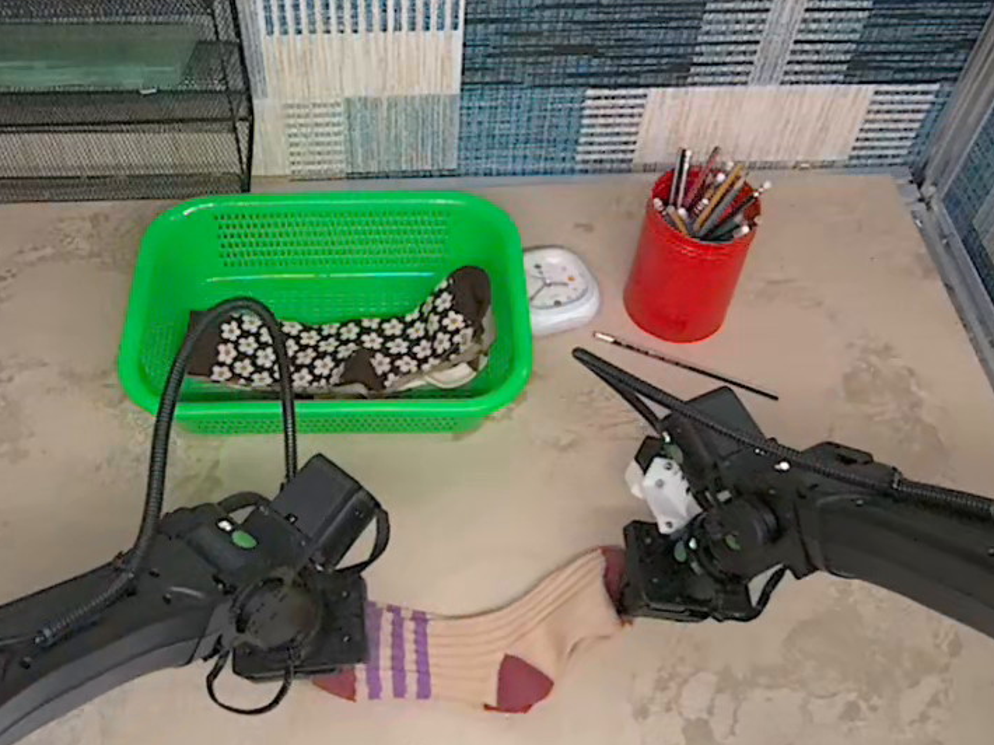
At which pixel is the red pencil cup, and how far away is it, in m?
(692, 242), 0.983 m
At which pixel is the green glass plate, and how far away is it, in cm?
(132, 53), 108.8 cm
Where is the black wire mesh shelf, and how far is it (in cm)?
(42, 35), 108.5 cm
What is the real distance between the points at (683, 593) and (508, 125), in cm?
59.1
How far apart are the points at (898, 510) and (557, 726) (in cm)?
37.8
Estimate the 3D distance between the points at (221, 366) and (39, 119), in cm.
37.0
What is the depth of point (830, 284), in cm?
113.8
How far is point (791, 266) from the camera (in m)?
1.143
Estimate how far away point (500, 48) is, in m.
1.137
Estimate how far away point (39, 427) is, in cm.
103.2
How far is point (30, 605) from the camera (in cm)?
52.8
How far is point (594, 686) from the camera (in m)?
0.870
